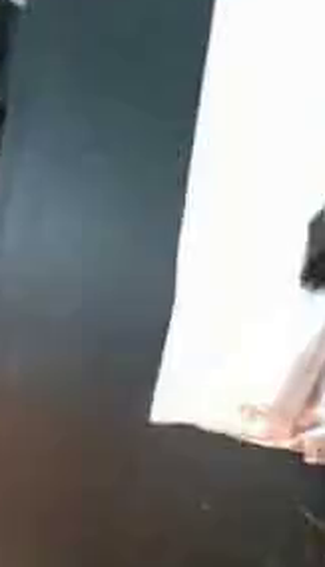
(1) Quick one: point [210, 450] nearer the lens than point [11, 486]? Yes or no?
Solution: Yes.
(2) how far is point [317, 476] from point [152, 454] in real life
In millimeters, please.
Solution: The distance is about 114 mm.
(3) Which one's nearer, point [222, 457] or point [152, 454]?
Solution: The nearer one is point [222, 457].
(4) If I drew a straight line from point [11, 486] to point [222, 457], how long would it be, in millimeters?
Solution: Best guess: 248 mm.
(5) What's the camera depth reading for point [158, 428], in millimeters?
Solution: 324 mm, roughly.
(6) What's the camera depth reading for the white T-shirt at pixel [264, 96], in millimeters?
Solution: Roughly 292 mm from the viewpoint.
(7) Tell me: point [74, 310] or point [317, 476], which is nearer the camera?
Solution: That's point [317, 476].
